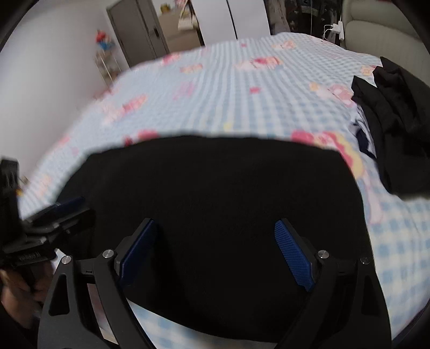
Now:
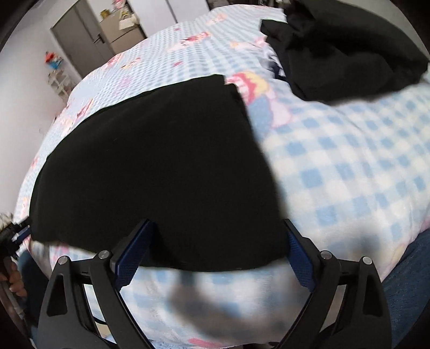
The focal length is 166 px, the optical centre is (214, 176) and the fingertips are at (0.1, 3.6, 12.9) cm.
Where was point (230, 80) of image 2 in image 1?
[321, 137]
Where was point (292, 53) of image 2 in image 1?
[389, 138]
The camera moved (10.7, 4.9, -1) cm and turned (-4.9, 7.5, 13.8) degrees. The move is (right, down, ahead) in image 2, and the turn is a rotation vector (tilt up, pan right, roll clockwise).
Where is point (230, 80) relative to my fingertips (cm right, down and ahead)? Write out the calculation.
Match in image 1: (321, 137)
Lens distortion: too large to triangulate
Estimated depth ≈ 25.0 cm
Right of the camera ≈ 2.7 cm
Down from the camera ≈ -16.7 cm
From the fingertips = (right, down, depth) − fingertips = (2.7, -16.7, 25.0) − (0.1, 3.6, 12.9) = (2.6, -20.3, 12.1) cm
Between the fingers? no
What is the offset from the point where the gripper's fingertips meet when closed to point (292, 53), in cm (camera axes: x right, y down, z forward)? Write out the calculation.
Match in image 1: (389, 138)
Lens distortion: too large to triangulate
Estimated depth ≈ 16.7 cm
Right of the camera ≈ 11.1 cm
Down from the camera ≈ -17.7 cm
From the fingertips = (right, down, depth) − fingertips = (11.1, -17.7, 16.7) − (0.1, 3.6, 12.9) = (11.0, -21.3, 3.8) cm
Between the fingers? no
